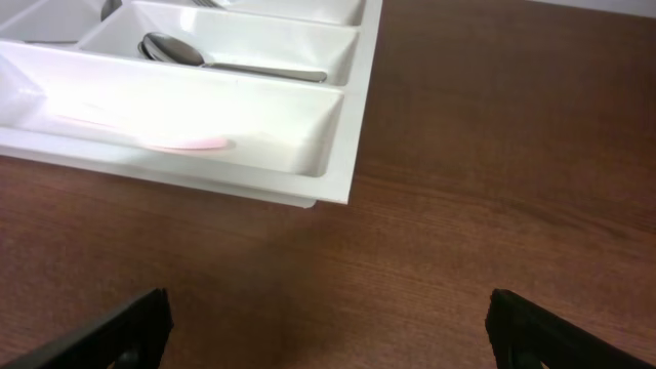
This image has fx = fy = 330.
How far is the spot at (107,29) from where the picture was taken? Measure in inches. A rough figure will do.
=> Estimated at 12 inches.
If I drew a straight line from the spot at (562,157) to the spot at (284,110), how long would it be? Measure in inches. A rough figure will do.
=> approx 10 inches
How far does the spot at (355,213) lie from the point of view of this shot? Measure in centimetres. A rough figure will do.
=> About 26 centimetres.
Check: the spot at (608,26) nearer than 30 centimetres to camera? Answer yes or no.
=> No.
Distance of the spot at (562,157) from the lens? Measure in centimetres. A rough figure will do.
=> I'd say 31 centimetres.
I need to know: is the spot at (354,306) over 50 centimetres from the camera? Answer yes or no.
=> No.
